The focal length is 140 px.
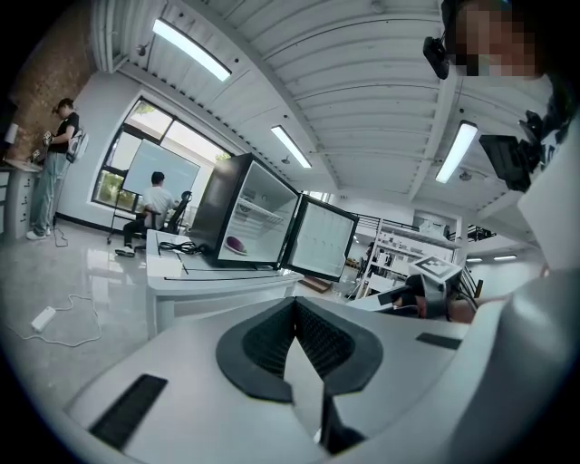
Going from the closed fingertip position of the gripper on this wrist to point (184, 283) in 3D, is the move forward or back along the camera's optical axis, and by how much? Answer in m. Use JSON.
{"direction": "forward", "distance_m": 0.218}

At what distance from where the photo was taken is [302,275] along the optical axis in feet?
2.919

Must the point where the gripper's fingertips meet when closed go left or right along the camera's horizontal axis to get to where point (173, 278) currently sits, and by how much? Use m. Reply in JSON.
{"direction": "left", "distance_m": 0.353}

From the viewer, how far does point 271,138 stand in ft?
8.929

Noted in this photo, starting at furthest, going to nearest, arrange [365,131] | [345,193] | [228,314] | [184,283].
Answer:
1. [345,193]
2. [365,131]
3. [184,283]
4. [228,314]

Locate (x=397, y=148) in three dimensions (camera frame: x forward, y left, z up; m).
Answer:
(1.752, -1.786, 1.398)

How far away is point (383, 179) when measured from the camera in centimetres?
279.2

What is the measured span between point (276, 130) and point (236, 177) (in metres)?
2.004

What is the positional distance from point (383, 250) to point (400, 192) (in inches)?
64.59

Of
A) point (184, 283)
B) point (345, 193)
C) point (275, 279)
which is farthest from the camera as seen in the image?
point (345, 193)

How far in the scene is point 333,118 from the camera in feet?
5.687

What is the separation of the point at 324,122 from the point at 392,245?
276.2cm

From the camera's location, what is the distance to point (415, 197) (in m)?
2.718

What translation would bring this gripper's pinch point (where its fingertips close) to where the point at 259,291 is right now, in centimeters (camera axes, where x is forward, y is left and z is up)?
(47.2, 15.1, -22.0)

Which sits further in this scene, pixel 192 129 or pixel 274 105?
pixel 192 129

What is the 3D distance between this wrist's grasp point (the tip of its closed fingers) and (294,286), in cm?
80.6

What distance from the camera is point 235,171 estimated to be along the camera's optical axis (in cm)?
52.7

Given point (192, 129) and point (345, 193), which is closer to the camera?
point (192, 129)

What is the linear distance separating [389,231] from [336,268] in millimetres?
2698

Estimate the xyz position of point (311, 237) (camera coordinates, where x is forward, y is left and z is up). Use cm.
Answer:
(82.6, -12.2, -4.2)

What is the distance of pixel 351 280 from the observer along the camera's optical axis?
359.5 cm

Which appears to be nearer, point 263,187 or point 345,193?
point 263,187

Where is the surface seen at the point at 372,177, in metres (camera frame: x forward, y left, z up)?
(2.884, -1.962, 1.298)

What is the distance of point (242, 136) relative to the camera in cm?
289.3

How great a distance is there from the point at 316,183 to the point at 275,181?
11.941 ft

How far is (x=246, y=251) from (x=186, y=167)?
110.72 inches

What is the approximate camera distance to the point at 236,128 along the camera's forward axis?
2593 mm
